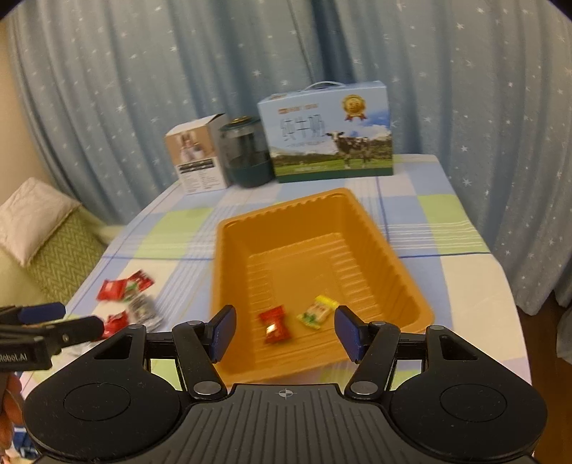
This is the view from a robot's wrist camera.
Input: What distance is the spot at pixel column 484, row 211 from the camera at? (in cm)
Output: 70.7 cm
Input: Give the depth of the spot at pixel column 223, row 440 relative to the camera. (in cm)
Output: 4.0 cm
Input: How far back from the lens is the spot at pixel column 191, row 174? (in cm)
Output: 66.6 cm
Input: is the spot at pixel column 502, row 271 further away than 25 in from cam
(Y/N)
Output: N
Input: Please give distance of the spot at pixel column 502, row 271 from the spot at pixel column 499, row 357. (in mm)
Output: 140 mm
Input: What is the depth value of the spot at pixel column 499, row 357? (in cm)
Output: 20.9 cm
